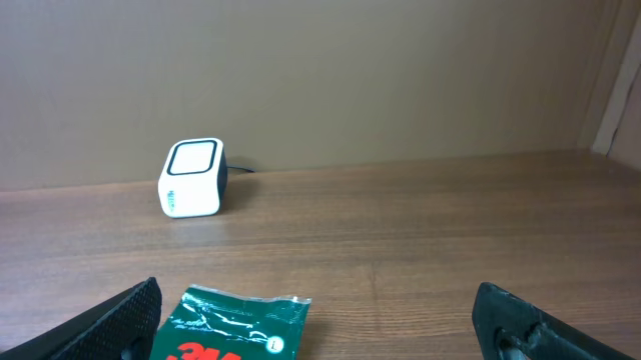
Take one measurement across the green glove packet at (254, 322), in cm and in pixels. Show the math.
True size ~ 12.8 cm
Edge pixels: (165, 322), (303, 322)
Size in the image = 303 - 165 = 138 px
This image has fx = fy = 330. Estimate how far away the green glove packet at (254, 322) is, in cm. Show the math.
Distance from the camera = focal length * true size / size in the image = 330 * 12.8 / 138 = 30.6 cm
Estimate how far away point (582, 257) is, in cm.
37.2
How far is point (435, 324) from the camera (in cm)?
30.3
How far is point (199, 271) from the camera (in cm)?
39.3
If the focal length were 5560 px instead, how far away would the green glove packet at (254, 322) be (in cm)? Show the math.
Distance from the camera = focal length * true size / size in the image = 5560 * 12.8 / 138 = 515.7 cm
